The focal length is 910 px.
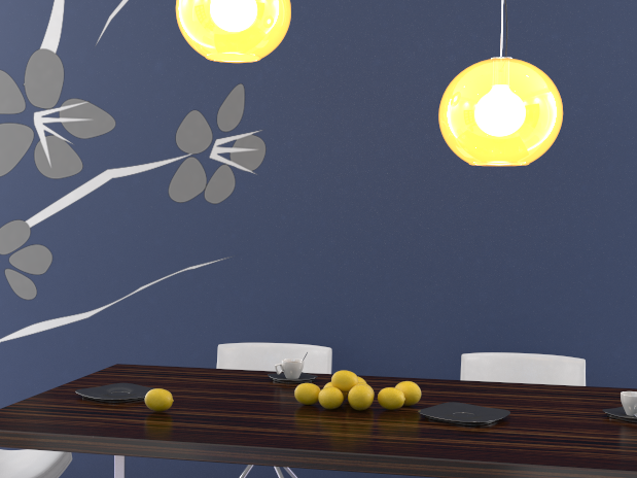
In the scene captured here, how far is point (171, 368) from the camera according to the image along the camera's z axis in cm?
346

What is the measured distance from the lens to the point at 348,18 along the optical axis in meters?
4.32

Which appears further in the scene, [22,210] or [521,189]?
[22,210]

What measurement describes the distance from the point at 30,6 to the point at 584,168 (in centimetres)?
283

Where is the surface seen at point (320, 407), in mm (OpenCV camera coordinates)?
(6, 514, 2781)

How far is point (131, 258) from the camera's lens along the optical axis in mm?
4541

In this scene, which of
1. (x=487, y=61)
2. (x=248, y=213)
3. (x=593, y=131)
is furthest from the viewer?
(x=248, y=213)

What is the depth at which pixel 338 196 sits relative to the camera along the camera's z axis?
171 inches

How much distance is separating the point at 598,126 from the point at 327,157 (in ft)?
4.06

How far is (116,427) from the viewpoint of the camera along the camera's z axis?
8.12ft

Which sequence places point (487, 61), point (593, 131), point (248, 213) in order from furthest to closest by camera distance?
point (248, 213), point (593, 131), point (487, 61)

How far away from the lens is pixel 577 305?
13.6 ft

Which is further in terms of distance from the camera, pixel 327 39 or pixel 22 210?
pixel 22 210

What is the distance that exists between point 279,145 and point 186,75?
58 centimetres

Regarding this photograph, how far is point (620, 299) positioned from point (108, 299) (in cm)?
245

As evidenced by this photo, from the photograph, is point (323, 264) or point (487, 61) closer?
point (487, 61)

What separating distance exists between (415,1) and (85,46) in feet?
5.40

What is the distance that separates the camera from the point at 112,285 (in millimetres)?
4562

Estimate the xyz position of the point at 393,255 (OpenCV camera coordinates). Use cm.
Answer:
(35, 8, 430)

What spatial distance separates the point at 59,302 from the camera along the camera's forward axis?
15.1ft

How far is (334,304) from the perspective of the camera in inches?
172

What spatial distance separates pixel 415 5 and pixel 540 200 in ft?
3.51

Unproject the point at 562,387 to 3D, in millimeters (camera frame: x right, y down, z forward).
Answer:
(849, 518, 3184)
